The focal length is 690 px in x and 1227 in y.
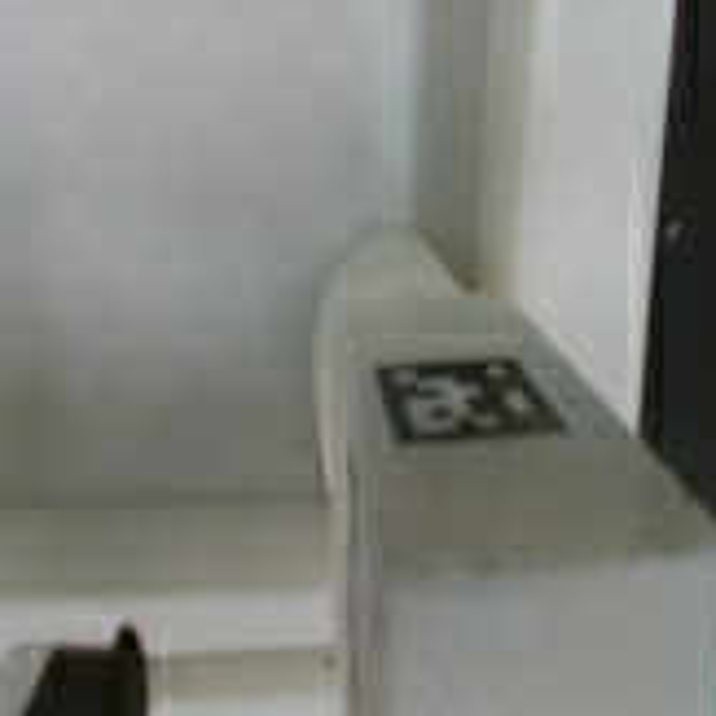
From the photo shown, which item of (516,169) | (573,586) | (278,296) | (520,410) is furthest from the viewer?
(278,296)

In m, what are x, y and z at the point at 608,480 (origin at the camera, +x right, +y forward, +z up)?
(0.026, 0.071, -0.007)

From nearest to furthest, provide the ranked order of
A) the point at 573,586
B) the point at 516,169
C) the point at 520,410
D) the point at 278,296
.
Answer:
1. the point at 573,586
2. the point at 520,410
3. the point at 516,169
4. the point at 278,296

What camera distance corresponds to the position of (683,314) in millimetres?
164

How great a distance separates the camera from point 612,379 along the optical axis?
0.134 metres

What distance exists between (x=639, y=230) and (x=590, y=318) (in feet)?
0.042

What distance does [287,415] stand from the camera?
0.501ft

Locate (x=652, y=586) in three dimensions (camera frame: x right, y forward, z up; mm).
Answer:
(26, 61, -11)

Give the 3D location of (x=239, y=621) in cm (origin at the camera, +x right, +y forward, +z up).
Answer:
(-2.2, 13.1, -2.8)

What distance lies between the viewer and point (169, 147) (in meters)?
0.141

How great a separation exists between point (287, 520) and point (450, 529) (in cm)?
8.9

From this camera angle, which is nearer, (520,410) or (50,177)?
(520,410)

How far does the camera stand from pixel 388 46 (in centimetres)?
14.4

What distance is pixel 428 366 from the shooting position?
0.317 ft

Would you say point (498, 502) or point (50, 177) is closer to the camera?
point (498, 502)

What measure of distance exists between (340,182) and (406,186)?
0.014m

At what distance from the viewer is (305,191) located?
0.146 m

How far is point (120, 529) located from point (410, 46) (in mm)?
82

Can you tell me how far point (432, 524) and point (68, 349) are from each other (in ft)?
0.342

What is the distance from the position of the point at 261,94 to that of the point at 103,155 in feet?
0.104

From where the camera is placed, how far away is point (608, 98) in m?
0.125

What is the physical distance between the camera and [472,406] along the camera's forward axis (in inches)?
3.38

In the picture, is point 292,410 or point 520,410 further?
point 292,410
